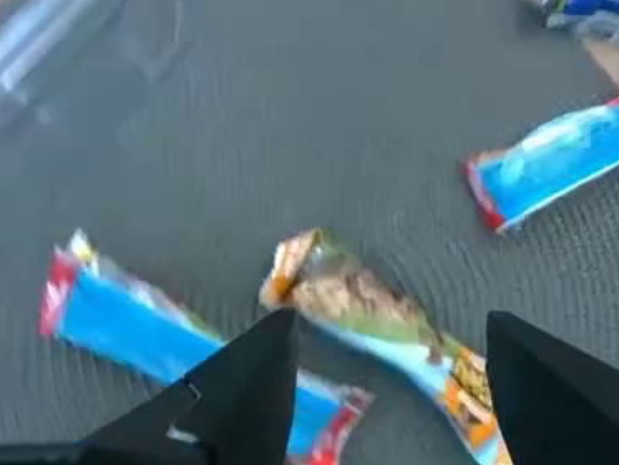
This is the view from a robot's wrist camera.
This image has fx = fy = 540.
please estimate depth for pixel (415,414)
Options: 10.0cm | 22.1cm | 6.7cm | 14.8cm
22.1cm
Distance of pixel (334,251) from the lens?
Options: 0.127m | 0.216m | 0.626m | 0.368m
0.216m
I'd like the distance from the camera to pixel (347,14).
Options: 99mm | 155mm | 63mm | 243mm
243mm
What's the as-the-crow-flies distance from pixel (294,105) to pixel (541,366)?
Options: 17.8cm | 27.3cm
17.8cm
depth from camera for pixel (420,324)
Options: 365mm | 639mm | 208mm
208mm
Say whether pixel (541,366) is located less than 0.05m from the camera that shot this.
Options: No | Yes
No
